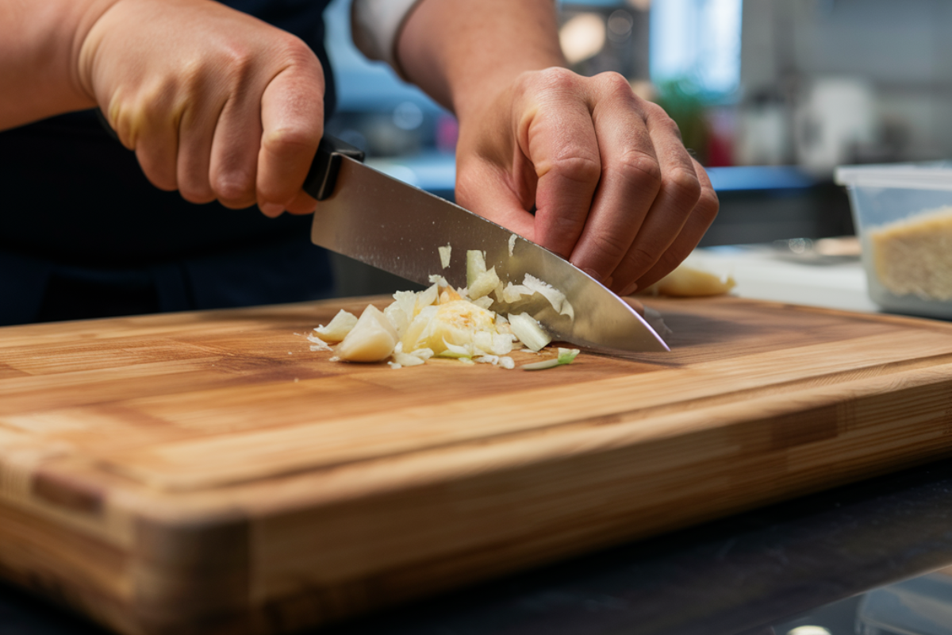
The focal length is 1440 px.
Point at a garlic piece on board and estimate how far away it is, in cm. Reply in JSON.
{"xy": [370, 338], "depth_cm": 61.5}
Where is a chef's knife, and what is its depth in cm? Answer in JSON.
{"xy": [438, 223], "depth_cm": 68.9}
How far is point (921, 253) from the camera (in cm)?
78.9
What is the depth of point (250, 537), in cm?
44.8
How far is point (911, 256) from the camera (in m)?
0.796
